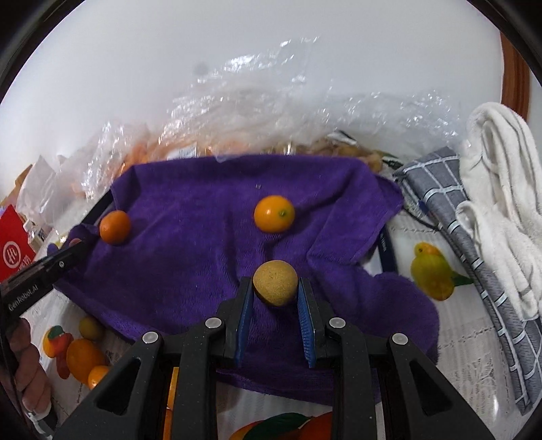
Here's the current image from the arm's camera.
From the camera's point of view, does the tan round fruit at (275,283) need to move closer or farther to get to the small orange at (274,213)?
farther
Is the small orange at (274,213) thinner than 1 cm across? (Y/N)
N.
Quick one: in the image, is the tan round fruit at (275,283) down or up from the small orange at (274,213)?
down
